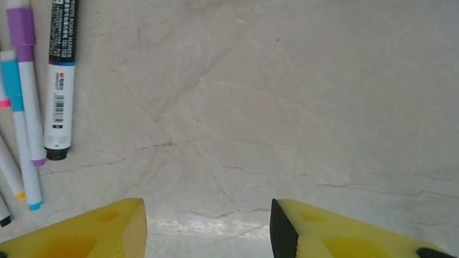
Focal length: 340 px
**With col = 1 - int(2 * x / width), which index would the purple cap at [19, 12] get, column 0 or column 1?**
Column 1.

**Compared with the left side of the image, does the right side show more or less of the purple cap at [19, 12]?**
Less.

